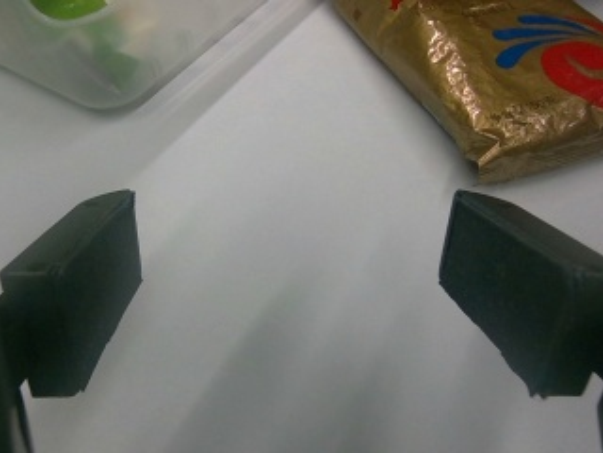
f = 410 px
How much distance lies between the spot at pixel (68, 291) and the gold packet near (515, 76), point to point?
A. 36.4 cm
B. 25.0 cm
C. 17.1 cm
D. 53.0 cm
C
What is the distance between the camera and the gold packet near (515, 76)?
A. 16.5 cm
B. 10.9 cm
A
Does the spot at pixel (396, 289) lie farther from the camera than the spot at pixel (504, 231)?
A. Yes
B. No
A
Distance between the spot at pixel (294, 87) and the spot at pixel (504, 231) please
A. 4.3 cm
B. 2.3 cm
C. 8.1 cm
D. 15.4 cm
D
